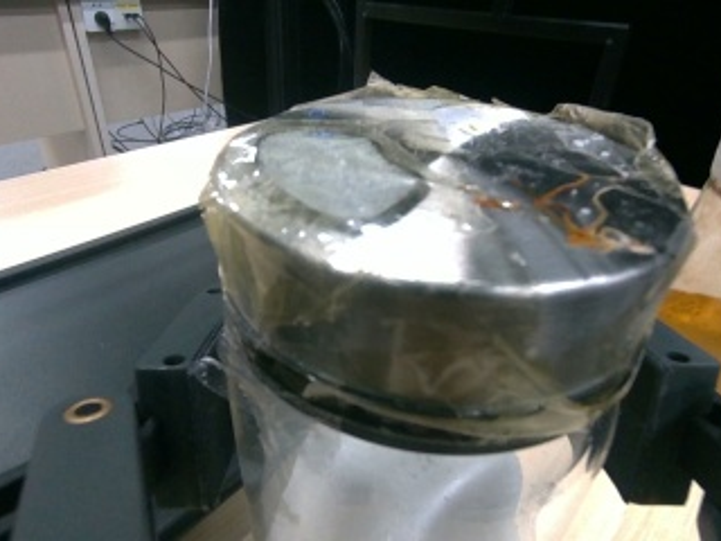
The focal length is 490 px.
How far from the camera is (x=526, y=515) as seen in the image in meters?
0.065

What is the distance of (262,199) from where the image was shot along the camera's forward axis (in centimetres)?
5.5

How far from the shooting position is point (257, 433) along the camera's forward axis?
6.8 centimetres

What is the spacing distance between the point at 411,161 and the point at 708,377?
0.055 m

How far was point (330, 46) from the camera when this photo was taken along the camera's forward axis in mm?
1367

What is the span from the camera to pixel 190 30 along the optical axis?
1576 mm

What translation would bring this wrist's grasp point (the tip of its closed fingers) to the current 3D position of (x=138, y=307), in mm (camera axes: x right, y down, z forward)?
(-134, 13, 159)

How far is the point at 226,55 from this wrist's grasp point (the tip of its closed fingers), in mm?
1560

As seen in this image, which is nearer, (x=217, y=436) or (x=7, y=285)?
(x=217, y=436)

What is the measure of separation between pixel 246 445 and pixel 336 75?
4.845ft

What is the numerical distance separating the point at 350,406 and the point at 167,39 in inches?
69.51

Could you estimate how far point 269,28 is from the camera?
4.275ft

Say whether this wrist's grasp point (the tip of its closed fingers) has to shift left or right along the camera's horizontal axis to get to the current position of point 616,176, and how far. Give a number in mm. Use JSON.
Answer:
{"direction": "right", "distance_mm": 23}

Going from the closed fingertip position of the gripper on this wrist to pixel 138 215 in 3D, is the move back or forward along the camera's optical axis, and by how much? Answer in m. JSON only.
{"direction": "forward", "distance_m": 0.273}

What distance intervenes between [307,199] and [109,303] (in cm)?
25.9

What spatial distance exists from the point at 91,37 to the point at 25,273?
55.32 inches

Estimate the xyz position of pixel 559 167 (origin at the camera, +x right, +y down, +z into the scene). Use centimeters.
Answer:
(2.6, -1.4, 6.4)

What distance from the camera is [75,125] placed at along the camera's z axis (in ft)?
4.809

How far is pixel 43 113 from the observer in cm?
138.6

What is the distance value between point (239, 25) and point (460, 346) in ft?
5.118

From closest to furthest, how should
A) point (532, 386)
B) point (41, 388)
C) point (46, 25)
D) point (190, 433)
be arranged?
point (532, 386) < point (190, 433) < point (41, 388) < point (46, 25)

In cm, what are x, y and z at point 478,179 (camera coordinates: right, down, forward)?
(1.5, -1.1, 6.1)

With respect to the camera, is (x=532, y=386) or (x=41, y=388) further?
(x=41, y=388)

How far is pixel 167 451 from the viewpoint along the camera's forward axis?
7.5 centimetres

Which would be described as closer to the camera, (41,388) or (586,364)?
(586,364)

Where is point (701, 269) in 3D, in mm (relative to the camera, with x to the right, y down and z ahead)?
(108, 0, 153)

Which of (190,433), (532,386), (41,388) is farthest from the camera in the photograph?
(41,388)
